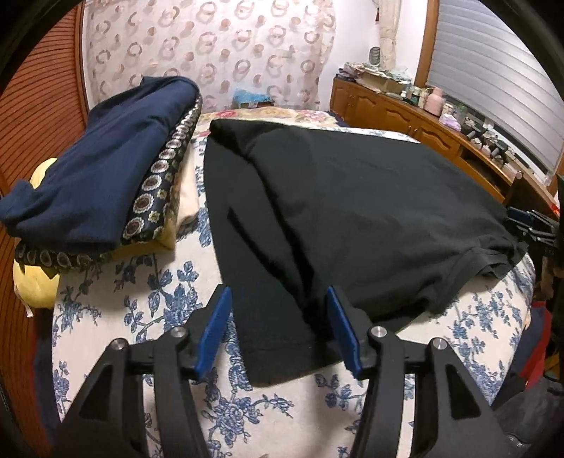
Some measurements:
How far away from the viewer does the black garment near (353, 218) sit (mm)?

approx. 180 millimeters

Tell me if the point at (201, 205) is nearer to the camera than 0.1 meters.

no

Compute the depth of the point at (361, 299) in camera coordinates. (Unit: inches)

approx. 5.2 inches

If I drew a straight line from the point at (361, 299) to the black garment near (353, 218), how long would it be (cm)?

approx. 7.5 centimeters

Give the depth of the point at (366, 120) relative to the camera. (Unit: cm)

approx. 157.7 centimeters

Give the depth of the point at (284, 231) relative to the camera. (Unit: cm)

approx. 17.1 centimeters

